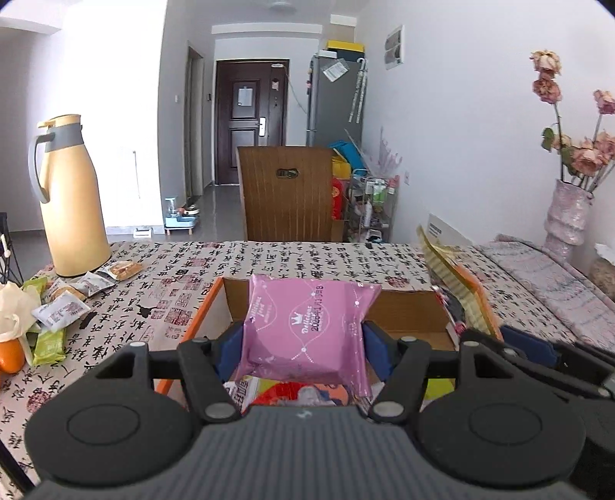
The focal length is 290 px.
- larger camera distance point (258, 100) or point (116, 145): point (258, 100)
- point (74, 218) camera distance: 40.2 cm
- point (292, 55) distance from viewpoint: 369.9 cm
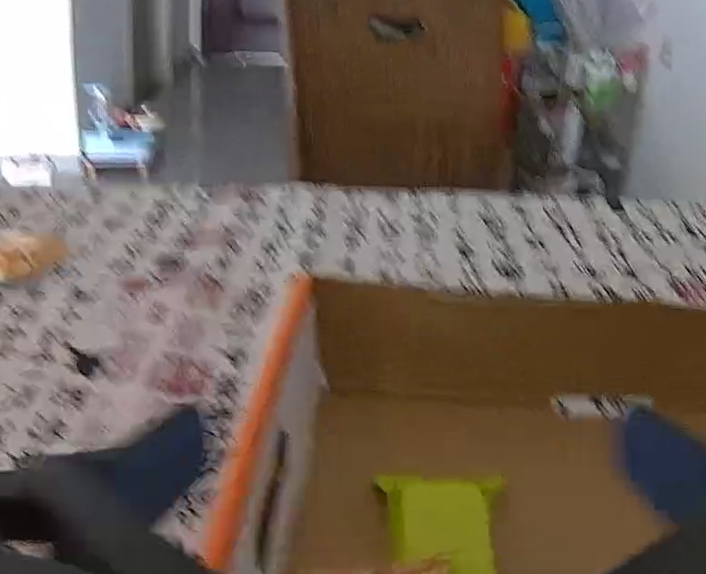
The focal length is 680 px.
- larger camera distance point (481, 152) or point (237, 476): point (481, 152)
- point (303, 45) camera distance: 100.4 cm
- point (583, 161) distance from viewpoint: 204.5 cm
